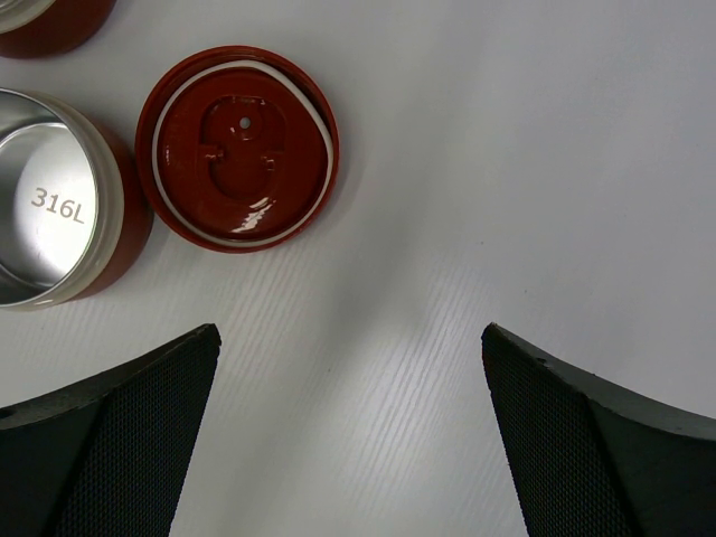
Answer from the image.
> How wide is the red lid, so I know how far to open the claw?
115 mm
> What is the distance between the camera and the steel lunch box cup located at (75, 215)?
260 mm
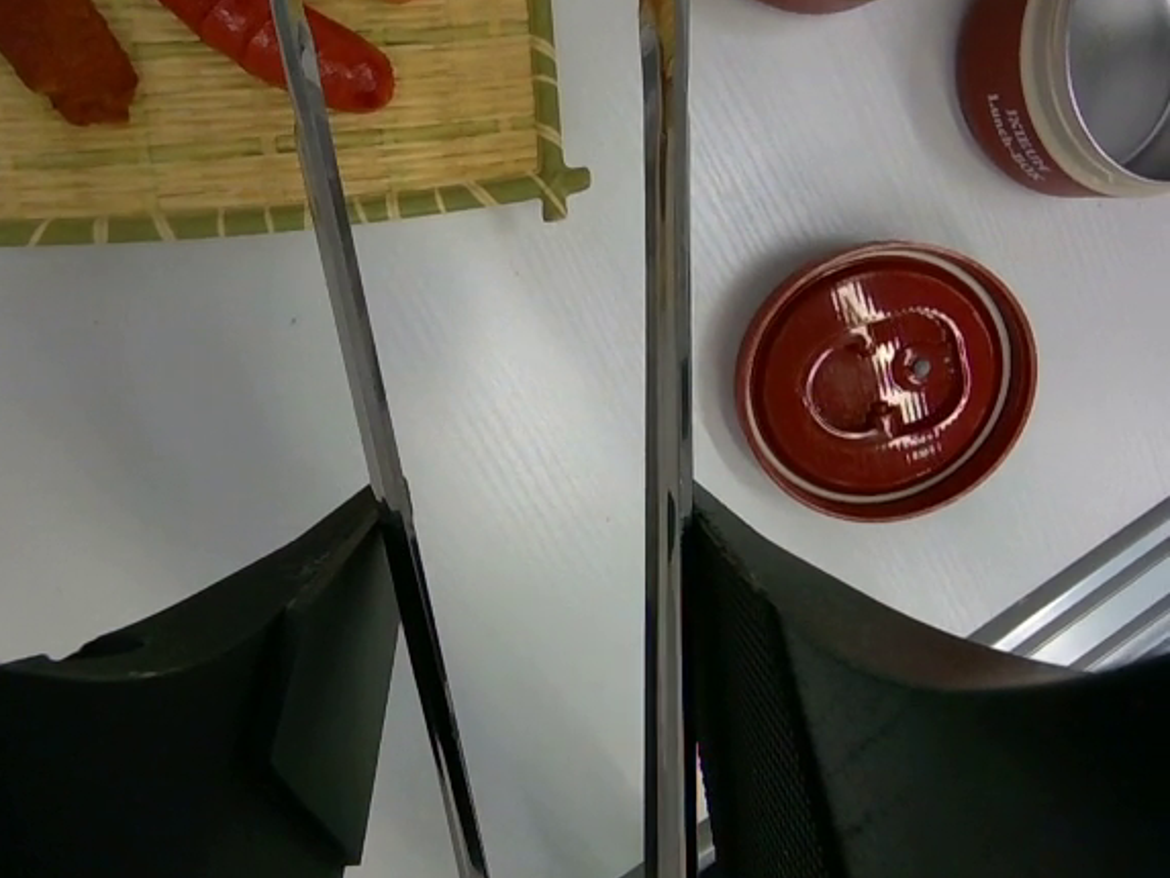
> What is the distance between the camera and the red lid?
331 mm
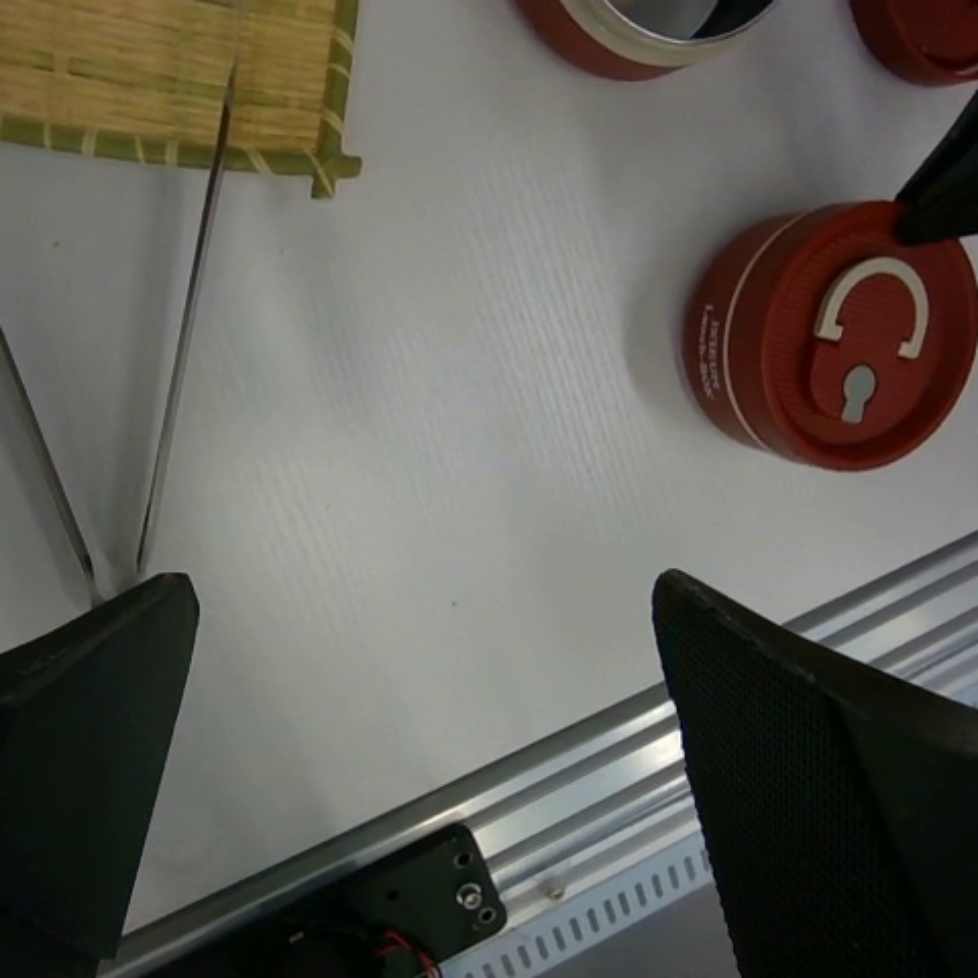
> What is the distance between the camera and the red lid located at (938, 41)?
370 mm
